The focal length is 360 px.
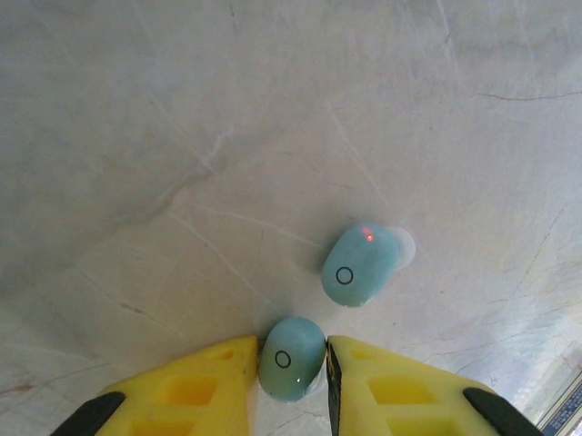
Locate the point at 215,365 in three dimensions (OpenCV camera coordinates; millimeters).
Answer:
(-15, 30, 73)

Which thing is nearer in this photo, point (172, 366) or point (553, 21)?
point (172, 366)

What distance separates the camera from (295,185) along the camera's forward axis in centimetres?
7.8

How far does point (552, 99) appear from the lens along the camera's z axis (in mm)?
114

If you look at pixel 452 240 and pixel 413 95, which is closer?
pixel 413 95

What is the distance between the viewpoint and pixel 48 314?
0.063m

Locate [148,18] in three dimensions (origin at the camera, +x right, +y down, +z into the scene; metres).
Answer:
(-0.020, -0.030, 0.053)

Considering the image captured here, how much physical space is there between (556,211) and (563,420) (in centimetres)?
26.4

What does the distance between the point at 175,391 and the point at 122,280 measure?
25 millimetres

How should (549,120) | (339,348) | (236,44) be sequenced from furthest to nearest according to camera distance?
(549,120) → (339,348) → (236,44)

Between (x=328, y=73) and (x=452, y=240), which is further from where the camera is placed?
(x=452, y=240)

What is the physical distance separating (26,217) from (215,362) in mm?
44

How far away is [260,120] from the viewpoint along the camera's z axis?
68 millimetres

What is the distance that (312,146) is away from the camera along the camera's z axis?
0.250ft

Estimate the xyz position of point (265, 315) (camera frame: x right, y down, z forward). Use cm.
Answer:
(-0.5, 2.4, 9.0)

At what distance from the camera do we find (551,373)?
26.5 cm

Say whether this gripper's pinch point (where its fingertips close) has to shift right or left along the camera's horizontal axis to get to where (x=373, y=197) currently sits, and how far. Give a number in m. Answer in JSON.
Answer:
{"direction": "right", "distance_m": 0.021}

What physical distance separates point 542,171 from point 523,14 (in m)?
0.062

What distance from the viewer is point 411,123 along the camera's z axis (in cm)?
8.8

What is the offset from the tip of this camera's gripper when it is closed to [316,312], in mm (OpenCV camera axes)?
(7, -9, 7)

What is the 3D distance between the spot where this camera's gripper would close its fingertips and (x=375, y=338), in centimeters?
4.0

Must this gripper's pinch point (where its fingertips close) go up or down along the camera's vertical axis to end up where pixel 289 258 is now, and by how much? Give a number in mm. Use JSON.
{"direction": "up", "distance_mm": 26}

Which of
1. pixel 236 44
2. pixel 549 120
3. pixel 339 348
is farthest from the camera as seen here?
pixel 549 120

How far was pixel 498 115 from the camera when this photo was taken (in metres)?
0.104

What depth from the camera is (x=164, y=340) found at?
0.256ft

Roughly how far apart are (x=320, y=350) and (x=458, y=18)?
0.085 metres

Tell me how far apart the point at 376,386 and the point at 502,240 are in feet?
0.320
